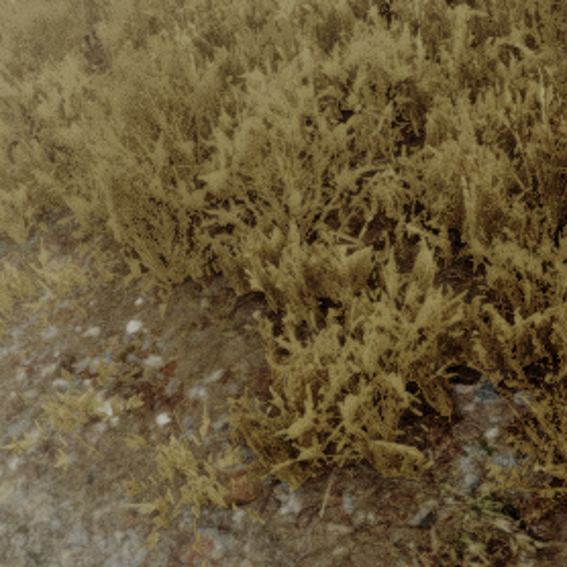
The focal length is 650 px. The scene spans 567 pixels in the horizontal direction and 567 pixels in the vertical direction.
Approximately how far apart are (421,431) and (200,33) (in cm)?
297

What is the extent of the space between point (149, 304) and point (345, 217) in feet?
3.05

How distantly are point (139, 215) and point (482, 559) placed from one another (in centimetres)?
186

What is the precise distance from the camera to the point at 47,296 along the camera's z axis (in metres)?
3.25

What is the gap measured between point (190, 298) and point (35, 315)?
864 millimetres

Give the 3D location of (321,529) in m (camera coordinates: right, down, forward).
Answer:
(0.12, 0.76, 1.97)

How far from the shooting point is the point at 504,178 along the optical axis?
2435 mm

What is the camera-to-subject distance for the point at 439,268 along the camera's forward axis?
267 cm

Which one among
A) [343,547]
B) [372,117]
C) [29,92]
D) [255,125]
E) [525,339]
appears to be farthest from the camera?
[29,92]

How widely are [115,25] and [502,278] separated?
309cm

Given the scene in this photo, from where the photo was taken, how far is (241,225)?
2.84 meters

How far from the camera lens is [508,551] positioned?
1816 millimetres

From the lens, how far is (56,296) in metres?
3.18

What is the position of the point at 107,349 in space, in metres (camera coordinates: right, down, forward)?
(-0.73, 0.27, 2.64)

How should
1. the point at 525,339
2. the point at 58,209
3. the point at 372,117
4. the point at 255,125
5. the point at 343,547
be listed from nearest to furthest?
the point at 343,547
the point at 525,339
the point at 255,125
the point at 372,117
the point at 58,209

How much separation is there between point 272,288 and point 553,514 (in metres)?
1.26

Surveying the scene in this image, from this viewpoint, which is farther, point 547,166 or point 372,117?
point 372,117

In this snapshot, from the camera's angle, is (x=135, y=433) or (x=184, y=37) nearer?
(x=135, y=433)

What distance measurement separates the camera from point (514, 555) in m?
1.80

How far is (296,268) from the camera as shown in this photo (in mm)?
2609

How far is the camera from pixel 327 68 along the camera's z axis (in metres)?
3.31

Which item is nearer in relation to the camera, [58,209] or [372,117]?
[372,117]

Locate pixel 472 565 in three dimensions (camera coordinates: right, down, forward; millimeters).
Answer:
(510, 777, 1804)
